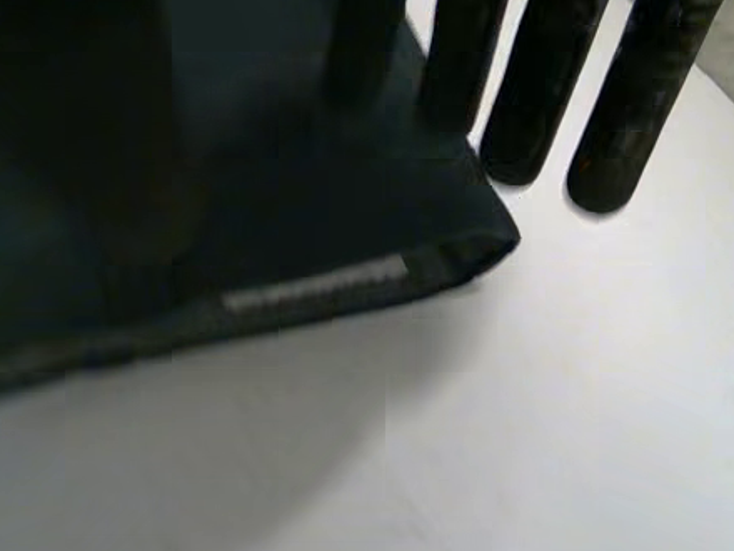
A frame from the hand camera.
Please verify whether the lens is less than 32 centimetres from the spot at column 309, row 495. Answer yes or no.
Yes
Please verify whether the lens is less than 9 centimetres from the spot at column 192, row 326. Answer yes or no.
No
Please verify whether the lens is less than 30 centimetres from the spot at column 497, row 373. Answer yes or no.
Yes
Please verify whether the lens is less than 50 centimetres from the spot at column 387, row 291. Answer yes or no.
Yes
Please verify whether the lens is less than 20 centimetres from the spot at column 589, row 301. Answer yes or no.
No
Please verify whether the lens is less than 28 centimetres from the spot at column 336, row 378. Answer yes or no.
Yes
